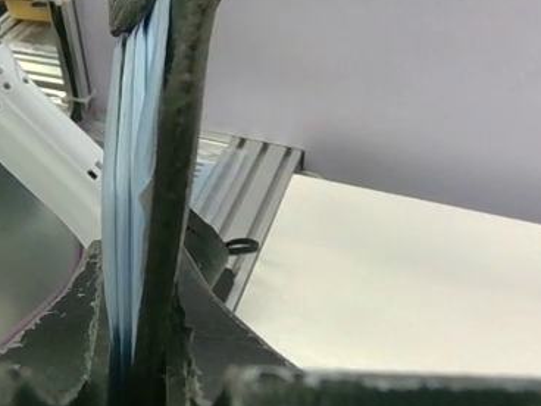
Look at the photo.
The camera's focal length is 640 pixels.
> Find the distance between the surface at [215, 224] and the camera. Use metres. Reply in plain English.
The distance from the camera to the surface at [215, 224] is 0.697m.
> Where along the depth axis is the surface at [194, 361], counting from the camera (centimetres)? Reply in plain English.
From the lens, the surface at [194, 361] is about 7.9cm away.
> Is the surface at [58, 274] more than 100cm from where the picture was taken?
no
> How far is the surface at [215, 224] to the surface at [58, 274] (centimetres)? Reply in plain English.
Taking depth into account, the surface at [215, 224] and the surface at [58, 274] are 17.7cm apart.
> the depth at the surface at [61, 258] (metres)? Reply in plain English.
From where the picture was taken, the surface at [61, 258] is about 0.651m away.
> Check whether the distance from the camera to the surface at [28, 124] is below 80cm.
yes
